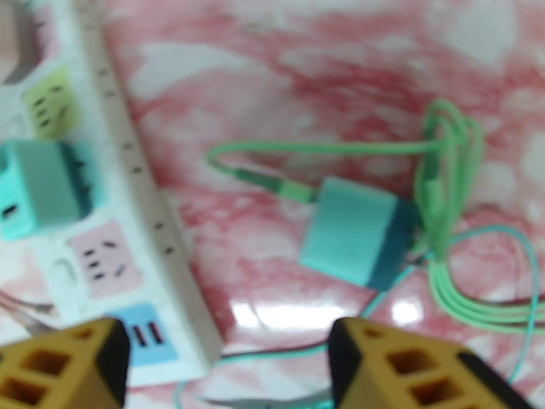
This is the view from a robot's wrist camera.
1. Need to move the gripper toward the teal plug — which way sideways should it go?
Left
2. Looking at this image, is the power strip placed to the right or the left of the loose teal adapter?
Left
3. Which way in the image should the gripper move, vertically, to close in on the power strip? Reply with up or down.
Up
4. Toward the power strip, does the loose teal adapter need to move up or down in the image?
Up
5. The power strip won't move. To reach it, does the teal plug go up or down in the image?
Up
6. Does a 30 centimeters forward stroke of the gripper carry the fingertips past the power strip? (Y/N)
Y
